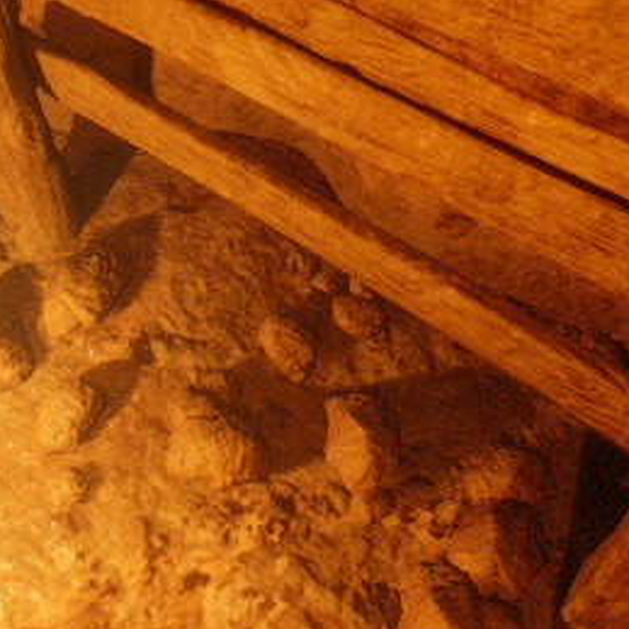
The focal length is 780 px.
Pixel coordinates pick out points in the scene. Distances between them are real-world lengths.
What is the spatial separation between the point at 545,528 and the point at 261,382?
117 centimetres

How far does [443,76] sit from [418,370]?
71.1 inches

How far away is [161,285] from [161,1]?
148cm

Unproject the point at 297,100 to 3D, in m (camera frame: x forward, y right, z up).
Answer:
(1.97, -0.05, 0.57)

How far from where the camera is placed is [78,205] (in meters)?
3.38

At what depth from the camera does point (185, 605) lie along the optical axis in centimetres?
271

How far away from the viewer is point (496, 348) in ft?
7.29

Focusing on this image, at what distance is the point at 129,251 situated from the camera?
11.1 feet

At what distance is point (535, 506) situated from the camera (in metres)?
2.92

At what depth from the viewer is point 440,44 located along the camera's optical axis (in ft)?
7.48

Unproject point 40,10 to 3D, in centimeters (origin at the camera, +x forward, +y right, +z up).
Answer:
(337, -128, 141)

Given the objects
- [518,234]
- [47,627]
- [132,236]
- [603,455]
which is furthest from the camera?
[132,236]

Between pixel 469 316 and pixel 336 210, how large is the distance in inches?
19.4

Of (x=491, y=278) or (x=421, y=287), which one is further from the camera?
(x=491, y=278)

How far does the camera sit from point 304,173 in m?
3.58

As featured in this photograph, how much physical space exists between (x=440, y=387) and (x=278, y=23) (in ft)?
6.02

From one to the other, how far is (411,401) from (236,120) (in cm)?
149

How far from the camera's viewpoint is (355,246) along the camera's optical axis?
7.51 feet

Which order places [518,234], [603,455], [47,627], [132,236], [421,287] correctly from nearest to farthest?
[518,234], [421,287], [47,627], [603,455], [132,236]

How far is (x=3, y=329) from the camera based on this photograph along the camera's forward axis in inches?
124

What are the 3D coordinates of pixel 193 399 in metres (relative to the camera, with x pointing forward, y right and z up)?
(3.05, -0.48, -0.31)

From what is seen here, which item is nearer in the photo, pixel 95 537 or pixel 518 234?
pixel 518 234

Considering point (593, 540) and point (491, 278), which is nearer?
point (593, 540)
